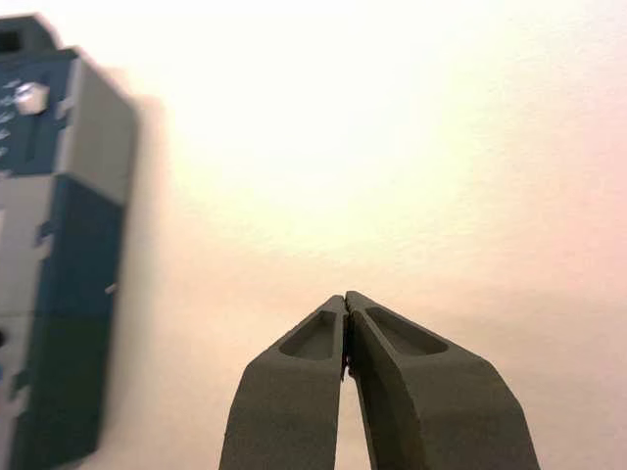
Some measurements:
Input: Which object has the greater depth, pixel [4, 289] or pixel [288, 76]?
Output: pixel [288, 76]
Input: Between pixel [231, 213] and pixel [279, 390], which is at greater depth?
Output: pixel [231, 213]
Input: Find the depth of pixel [569, 317]. Use inches. A rough figure will do.
Output: 12in
Input: In this image, is pixel [22, 367] over 5.7in away from the camera? True or false?
Output: true
Input: How far does pixel [160, 237] lie from the point of view of this shot? Use inches. A rough figure will do.
Output: 15in
